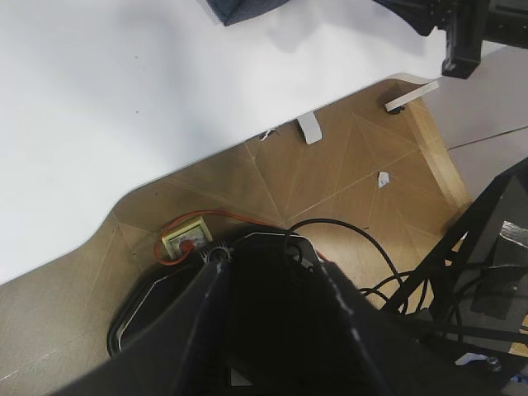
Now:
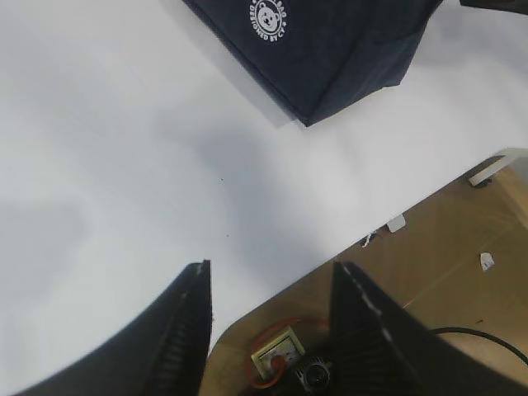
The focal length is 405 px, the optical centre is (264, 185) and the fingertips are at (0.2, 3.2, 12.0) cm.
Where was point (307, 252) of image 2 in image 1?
[213, 135]
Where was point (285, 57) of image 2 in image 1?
out of view
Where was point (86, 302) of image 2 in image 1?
out of view
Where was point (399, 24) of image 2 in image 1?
out of view
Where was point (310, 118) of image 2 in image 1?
[229, 19]
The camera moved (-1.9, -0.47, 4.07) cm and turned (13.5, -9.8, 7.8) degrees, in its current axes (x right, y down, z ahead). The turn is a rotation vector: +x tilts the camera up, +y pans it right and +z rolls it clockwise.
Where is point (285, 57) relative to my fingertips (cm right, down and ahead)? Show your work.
In image 1: out of view, so can't triangulate
Depth by eye ≈ 32.1 cm
Right of the camera = (x − centre x) × depth / focal length = (285 − 264) × 32.1 / 405 = 1.7 cm
Down from the camera = (y − centre y) × depth / focal length = (57 − 185) × 32.1 / 405 = -10.1 cm
Offset = (right, down, depth) − fingertips = (1.7, -10.1, 32.1) − (0.2, 3.2, 12.0) = (1.5, -13.3, 20.1) cm
If I closed now, would that point be between the fingertips? no
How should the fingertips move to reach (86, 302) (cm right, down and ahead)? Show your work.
In image 1: out of view, so can't triangulate
Depth by eye ≈ 28.6 cm
Right of the camera ≈ -12.4 cm
Down from the camera ≈ 8.2 cm
Offset = (right, down, depth) − fingertips = (-12.4, 8.2, 28.6) − (0.2, 3.2, 12.0) = (-12.6, 5.0, 16.6) cm
If I closed now, would that point be between the fingertips? no
